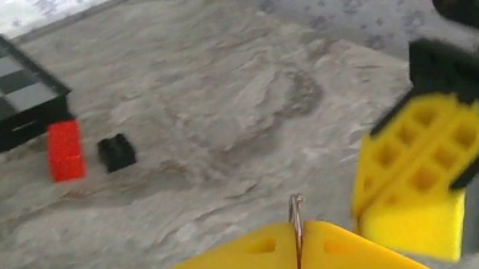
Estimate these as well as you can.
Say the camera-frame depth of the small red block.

I'd say 48.1 cm.

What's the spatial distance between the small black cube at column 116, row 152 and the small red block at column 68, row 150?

Just about 4.6 cm.

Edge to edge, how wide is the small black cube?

3.5 cm wide.

